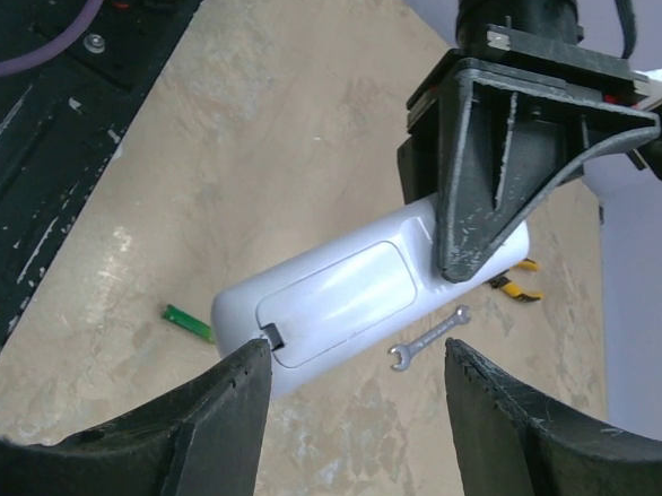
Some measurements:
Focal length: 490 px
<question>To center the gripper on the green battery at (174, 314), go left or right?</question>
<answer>Left.</answer>
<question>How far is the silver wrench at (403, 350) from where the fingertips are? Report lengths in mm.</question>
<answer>~328 millimetres.</answer>
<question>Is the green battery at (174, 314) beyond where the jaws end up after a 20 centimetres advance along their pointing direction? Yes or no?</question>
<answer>No.</answer>
